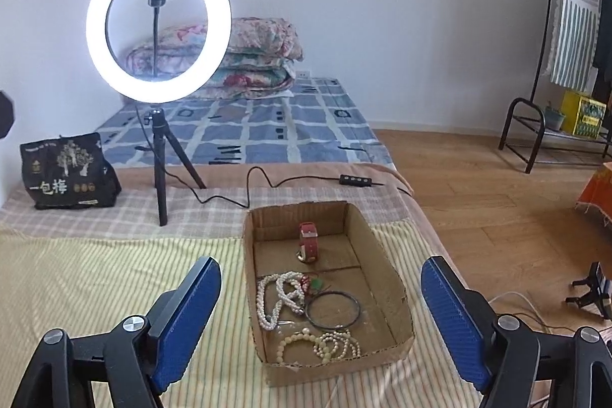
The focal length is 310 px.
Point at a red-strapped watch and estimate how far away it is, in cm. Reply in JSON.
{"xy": [308, 240], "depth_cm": 41.4}
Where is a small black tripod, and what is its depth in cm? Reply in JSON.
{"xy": [161, 165], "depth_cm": 50.0}
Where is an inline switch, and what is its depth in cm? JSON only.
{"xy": [358, 181], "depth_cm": 65.5}
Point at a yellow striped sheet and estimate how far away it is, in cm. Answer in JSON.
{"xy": [75, 296], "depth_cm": 32.8}
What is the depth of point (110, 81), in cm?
41.9
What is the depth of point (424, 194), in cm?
126.3
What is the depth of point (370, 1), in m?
1.488
